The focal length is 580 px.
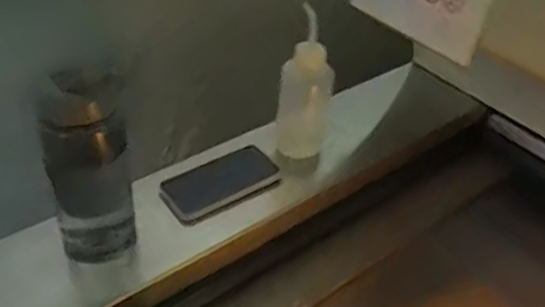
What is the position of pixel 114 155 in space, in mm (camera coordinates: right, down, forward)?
(-168, 2, 611)

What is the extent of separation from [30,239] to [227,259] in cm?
23.9

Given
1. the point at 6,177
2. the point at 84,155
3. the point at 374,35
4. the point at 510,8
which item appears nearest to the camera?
the point at 84,155

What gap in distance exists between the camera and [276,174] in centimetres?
81.4

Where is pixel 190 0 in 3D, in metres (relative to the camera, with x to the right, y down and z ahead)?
(-0.107, -0.200, 0.750)

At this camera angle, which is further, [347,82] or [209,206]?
[347,82]

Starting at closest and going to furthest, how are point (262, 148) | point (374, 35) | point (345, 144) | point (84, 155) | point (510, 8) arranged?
1. point (84, 155)
2. point (510, 8)
3. point (262, 148)
4. point (374, 35)
5. point (345, 144)

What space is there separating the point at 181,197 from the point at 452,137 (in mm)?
483

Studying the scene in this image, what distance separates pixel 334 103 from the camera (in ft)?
3.24

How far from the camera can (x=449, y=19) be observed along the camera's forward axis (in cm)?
74.3

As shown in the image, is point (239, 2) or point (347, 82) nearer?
point (239, 2)

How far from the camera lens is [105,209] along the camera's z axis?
707mm

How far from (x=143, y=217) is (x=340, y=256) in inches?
11.38

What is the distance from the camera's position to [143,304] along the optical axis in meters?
0.67

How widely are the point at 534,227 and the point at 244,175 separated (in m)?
0.54

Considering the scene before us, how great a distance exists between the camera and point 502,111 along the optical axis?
3.218 feet

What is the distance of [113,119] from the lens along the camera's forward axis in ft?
1.91

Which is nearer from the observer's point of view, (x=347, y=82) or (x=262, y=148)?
(x=262, y=148)

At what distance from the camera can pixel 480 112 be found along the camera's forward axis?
98.1cm

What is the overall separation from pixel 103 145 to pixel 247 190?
24.9cm

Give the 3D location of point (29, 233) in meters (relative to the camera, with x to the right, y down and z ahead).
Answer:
(-0.290, 0.096, 0.687)

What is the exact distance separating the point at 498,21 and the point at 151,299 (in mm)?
534

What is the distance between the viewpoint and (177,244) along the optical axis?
702 millimetres
